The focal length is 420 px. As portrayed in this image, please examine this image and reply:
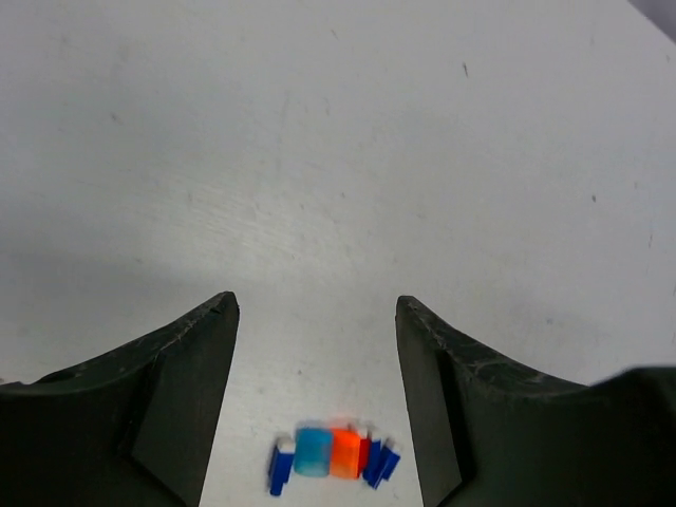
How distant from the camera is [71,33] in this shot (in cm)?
24.3

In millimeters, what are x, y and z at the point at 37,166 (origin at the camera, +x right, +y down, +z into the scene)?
(-171, -53, 240)

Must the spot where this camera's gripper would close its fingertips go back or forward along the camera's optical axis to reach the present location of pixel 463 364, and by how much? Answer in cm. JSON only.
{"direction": "back", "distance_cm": 6.6}

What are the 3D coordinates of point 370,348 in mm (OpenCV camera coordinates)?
(32, 73, 335)

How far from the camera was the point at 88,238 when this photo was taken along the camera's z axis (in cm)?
25.2

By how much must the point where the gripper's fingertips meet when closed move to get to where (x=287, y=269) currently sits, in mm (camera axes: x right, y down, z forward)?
(-26, -8, 154)

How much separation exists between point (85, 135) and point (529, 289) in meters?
0.390

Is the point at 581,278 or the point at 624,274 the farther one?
the point at 624,274

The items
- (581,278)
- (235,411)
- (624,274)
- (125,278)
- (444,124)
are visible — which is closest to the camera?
(125,278)

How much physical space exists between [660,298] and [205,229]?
528 mm

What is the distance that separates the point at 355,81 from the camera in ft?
1.042

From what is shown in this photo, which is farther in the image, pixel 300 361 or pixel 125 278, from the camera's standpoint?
pixel 300 361

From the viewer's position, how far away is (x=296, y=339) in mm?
309

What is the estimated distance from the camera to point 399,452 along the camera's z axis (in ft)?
1.139

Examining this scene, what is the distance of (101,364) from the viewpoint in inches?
3.33

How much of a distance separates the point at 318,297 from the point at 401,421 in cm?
13.4

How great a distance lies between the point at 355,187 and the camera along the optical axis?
32.2cm

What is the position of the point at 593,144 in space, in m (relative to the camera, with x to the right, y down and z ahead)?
(0.275, -0.118, 0.429)

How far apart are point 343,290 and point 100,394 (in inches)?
10.31

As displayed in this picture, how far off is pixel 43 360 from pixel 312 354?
6.80 inches

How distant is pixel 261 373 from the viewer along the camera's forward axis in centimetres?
29.9

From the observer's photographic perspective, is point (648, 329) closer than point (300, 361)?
No

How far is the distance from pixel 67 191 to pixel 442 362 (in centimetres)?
24.9

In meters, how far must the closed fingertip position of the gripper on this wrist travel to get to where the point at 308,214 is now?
0.166

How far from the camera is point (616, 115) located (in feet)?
1.450

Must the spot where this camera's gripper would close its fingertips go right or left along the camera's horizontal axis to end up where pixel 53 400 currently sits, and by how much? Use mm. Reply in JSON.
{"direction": "left", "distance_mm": 31}

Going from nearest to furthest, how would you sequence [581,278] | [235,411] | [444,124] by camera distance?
[235,411], [444,124], [581,278]
